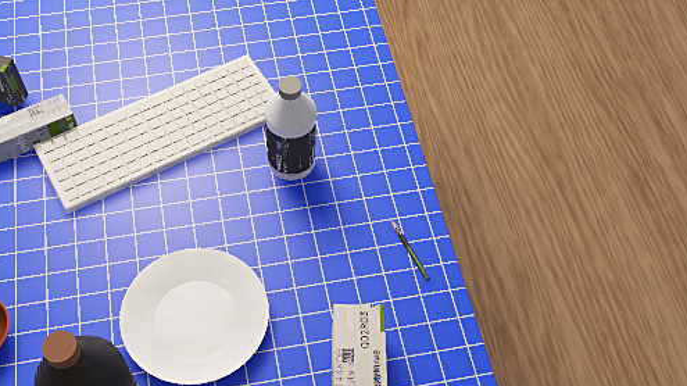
the plate at (193, 315) camera range (m): 1.039
direct distance the keyboard at (154, 132)–point (335, 15) (m): 0.375
the keyboard at (154, 132) depth value (m): 1.182
distance from the plate at (193, 315) to point (92, 142) (m): 0.319
distance to point (451, 224) minus distance to point (74, 208) (m): 0.744
camera depth of point (170, 357) (m): 1.002
real distance point (77, 133) to point (74, 208) (m): 0.127
Euclidean point (2, 340)–point (451, 224) (m): 1.115
